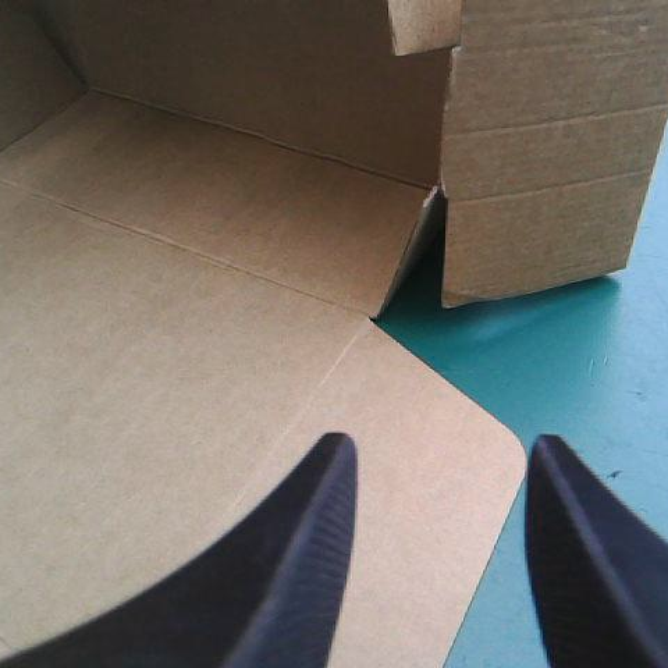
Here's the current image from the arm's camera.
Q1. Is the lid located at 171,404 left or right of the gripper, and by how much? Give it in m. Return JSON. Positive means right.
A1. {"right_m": -0.116}

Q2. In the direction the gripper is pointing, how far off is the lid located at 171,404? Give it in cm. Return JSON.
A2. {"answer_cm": 16.3}

